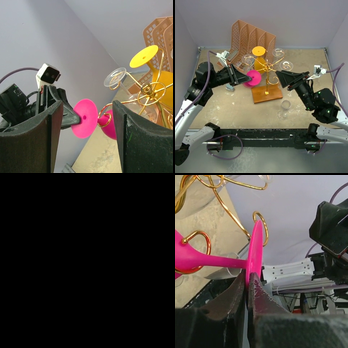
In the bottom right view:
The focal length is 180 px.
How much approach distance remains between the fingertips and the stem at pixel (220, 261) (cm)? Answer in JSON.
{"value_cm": 1.4}
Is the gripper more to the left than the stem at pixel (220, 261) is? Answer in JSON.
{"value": false}
